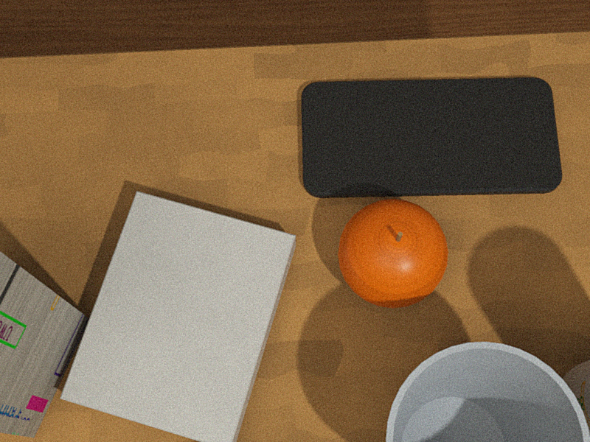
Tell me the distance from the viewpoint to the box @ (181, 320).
From the viewpoint of this photo, the box @ (181, 320) is 45.7 centimeters away.
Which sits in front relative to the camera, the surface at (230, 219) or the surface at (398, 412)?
Between the surface at (230, 219) and the surface at (398, 412), the one that comes first in depth is the surface at (398, 412).
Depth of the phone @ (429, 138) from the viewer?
The image puts the phone @ (429, 138) at a depth of 50.5 centimeters.
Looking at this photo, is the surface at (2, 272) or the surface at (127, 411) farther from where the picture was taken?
Measured from the camera, the farther of the surface at (2, 272) and the surface at (127, 411) is the surface at (127, 411).
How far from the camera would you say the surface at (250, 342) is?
Along the camera's viewing axis, the surface at (250, 342) is 45.3 centimeters out.
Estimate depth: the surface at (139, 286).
Measured from the camera, the surface at (139, 286) is 46.3 centimeters away.
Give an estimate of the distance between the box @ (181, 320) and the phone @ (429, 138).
The box @ (181, 320) and the phone @ (429, 138) are 18.4 centimeters apart.
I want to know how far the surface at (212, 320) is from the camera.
The surface at (212, 320) sits 45.7 centimeters from the camera.
